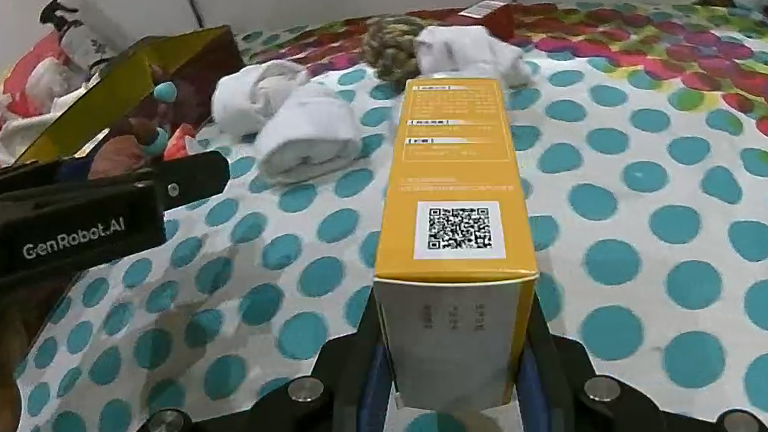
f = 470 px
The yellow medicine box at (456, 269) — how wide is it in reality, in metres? Probably around 0.029 metres.
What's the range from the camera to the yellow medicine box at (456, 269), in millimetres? 83 millimetres.
